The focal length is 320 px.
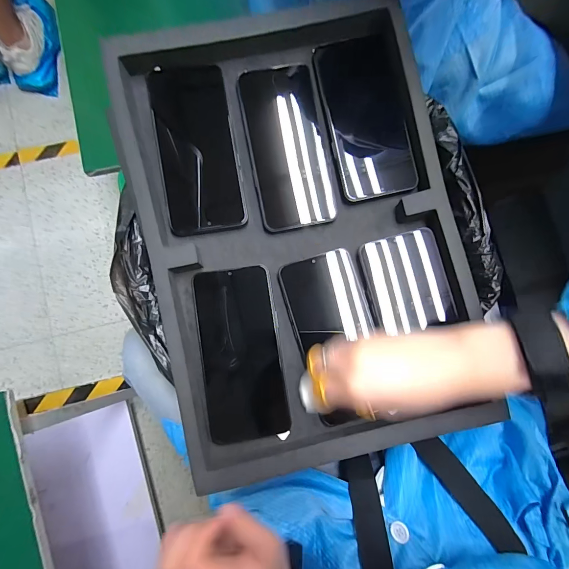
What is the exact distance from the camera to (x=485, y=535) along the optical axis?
291mm

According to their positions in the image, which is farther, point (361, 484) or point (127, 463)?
point (127, 463)

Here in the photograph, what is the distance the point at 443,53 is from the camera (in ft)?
1.461

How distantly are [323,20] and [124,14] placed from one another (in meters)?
0.521

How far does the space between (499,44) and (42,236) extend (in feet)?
4.021

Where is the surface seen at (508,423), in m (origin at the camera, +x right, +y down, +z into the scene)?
(0.272, 0.168, 0.359)

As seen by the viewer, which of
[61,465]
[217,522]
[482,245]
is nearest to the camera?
[217,522]

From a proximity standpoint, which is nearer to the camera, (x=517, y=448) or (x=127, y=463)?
(x=517, y=448)

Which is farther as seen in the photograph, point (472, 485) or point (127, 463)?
point (127, 463)

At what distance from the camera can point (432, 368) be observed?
0.701ft

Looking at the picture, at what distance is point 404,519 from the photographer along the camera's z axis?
0.315 m

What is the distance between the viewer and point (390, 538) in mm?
310

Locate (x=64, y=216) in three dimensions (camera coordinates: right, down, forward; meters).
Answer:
(-0.692, -0.208, 1.094)

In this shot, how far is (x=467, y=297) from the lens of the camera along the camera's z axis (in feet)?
0.949

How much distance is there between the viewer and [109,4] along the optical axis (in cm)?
64.8

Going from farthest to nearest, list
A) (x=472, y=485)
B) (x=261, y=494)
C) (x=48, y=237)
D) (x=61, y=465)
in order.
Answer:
(x=48, y=237)
(x=61, y=465)
(x=261, y=494)
(x=472, y=485)

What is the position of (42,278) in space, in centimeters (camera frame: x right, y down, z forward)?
(-73.9, -1.2, 105.0)

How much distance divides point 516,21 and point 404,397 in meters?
0.541

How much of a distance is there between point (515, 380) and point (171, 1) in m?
0.861

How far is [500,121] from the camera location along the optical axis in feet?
1.609

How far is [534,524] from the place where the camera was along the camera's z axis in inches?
12.19

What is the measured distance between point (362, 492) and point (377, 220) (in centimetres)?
29.9

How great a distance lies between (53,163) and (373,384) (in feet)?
4.141
